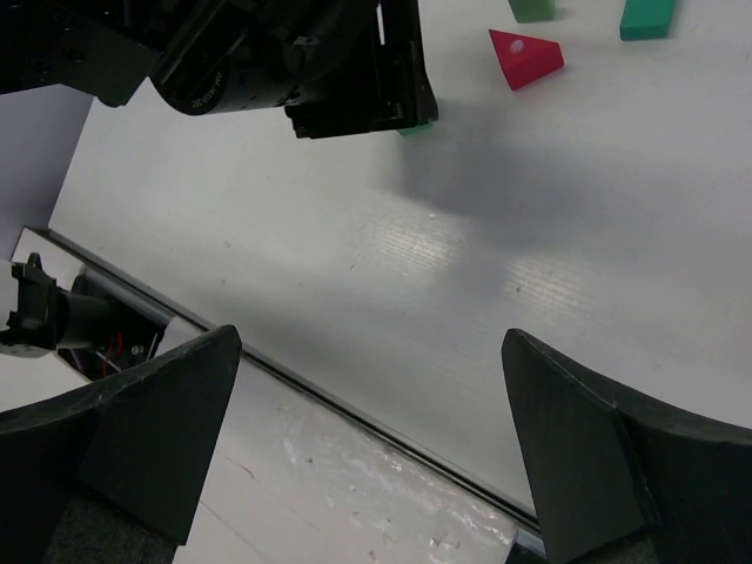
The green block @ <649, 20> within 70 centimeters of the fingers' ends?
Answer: yes
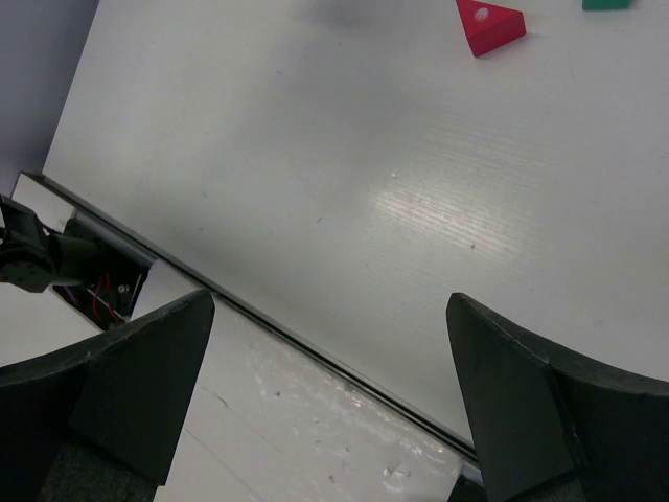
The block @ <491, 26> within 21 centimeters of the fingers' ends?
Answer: no
